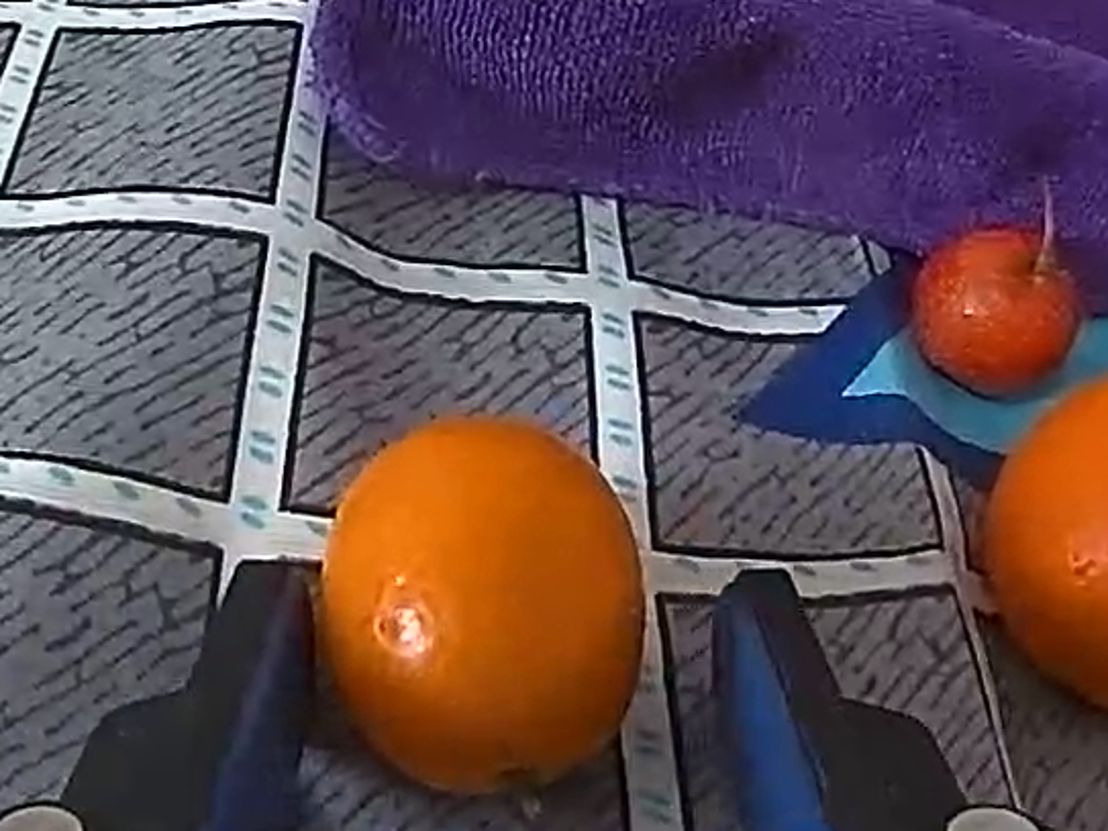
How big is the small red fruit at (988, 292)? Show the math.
True size ≈ 2.3 cm
Edges: (968, 231), (1022, 392)
Apparent size = √((1022 − 968)² + (392 − 231)²) = 170 px
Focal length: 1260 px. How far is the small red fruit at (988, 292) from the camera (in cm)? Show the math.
Depth = focal length × true size / apparent size = 1260 × 2.3 / 170 = 17.0 cm
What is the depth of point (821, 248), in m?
0.17
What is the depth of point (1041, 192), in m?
0.17
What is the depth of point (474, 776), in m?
0.11
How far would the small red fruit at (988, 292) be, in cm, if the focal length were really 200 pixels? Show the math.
Depth = focal length × true size / apparent size = 200 × 2.3 / 170 = 2.7 cm
